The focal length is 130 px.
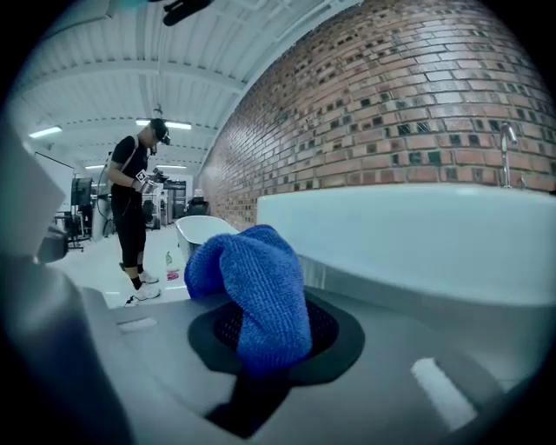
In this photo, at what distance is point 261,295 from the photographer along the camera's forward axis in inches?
2.48

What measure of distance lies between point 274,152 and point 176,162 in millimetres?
4899

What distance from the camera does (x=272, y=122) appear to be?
935 mm

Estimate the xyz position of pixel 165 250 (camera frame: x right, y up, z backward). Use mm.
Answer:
(-2078, -545, -1919)

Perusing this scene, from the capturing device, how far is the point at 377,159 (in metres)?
0.410

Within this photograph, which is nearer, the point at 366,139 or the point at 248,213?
the point at 366,139

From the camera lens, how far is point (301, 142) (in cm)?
71.4

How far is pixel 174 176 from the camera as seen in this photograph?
4106mm

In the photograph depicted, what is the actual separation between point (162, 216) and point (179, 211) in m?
0.771

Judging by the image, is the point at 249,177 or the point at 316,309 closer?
the point at 316,309

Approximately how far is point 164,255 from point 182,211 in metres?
3.423

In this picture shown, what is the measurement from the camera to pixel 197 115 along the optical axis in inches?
83.27

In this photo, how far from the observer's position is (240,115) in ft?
4.940

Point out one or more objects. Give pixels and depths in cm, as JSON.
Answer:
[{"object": "cloth", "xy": [253, 291], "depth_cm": 6.4}]

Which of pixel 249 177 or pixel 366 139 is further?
pixel 249 177

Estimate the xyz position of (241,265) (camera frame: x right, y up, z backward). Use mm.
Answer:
(-21, -25, -69)

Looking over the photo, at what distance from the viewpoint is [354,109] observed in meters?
0.443

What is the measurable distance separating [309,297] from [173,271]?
6.201 feet
